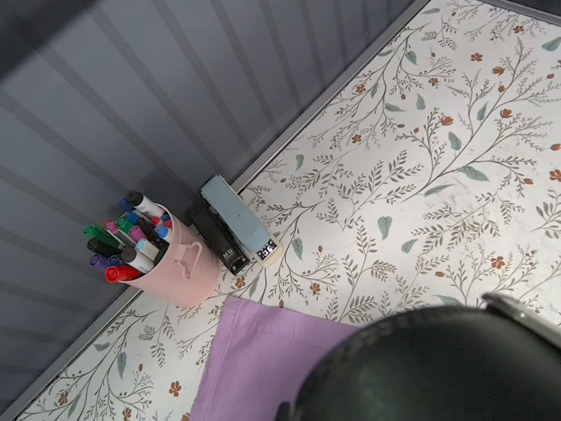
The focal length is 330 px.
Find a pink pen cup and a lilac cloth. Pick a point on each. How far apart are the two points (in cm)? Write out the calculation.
Pink pen cup: at (183, 278), depth ≈ 40.3 cm
Lilac cloth: at (269, 345), depth ≈ 40.7 cm
Gap in the image plane ≈ 12.9 cm
Depth gap = 40.7 − 40.3 = 0.4 cm
Distance = √(gap in the image plane² + depth gap²) = √(12.9² + 0.4²) = 12.9 cm
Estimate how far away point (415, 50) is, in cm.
54.3
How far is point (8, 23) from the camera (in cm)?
28.2
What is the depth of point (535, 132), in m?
0.432
